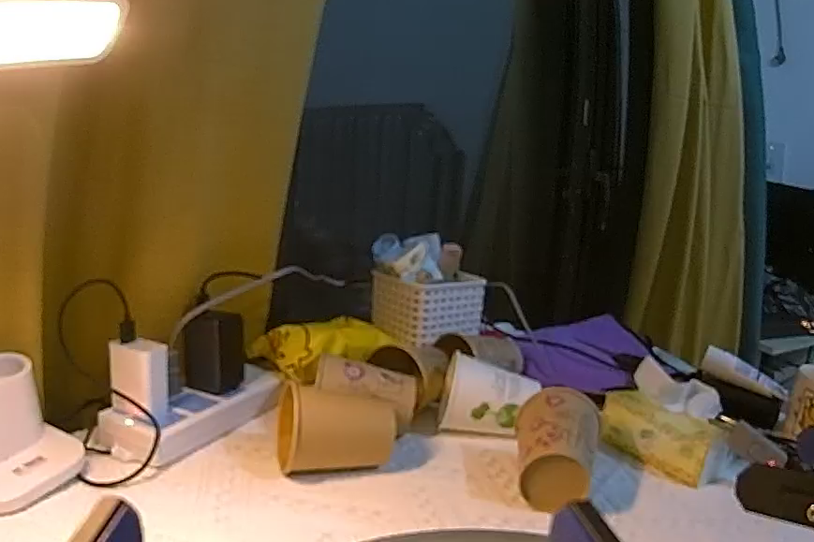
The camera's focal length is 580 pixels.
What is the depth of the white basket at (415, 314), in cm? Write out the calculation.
True size ≈ 12.2 cm
Edge pixels: (372, 307), (483, 309)
Size in pixels = √((483 - 372)² + (309 - 307)²) = 111 px
Depth = focal length × true size / size in pixels = 580 × 12.2 / 111 = 63.7 cm
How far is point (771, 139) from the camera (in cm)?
148.7
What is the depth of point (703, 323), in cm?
106.2
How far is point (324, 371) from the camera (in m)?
0.469
